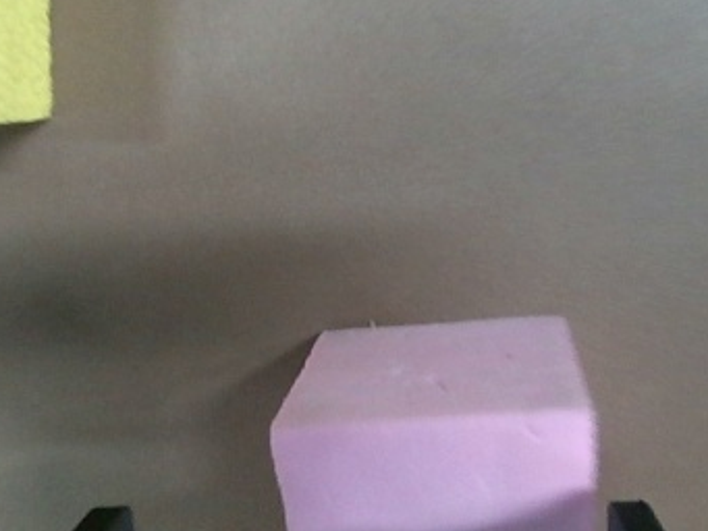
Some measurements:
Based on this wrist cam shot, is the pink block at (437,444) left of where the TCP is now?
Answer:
Nope.
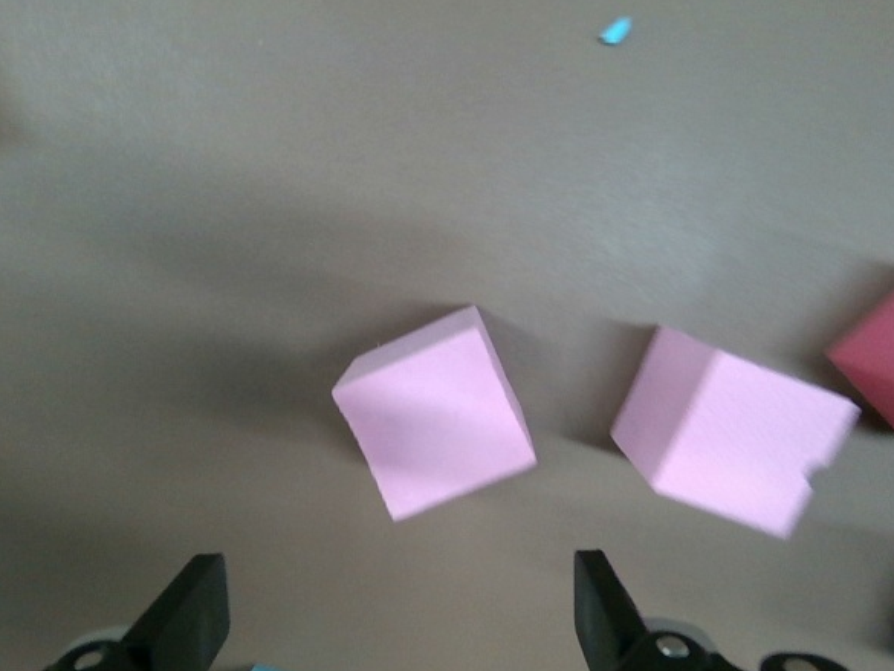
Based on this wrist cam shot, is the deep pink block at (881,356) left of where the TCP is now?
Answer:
Nope.
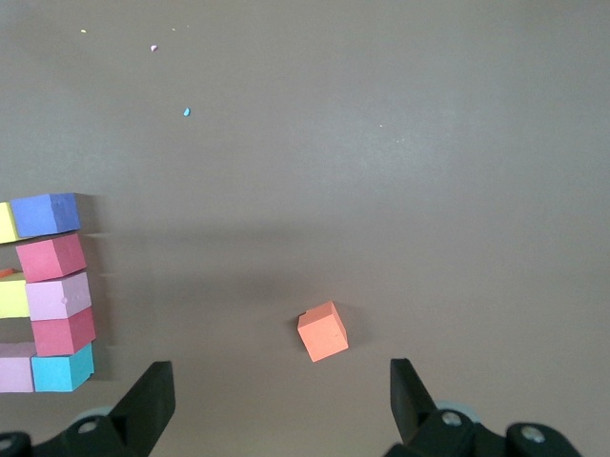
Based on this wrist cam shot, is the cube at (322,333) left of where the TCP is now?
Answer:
Nope.
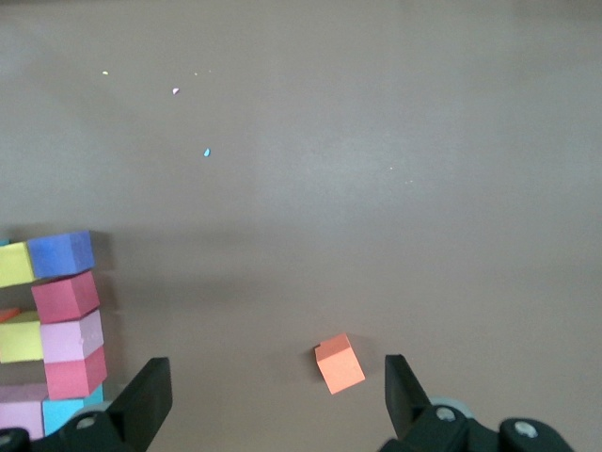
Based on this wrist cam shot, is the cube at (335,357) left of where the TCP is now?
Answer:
Nope.
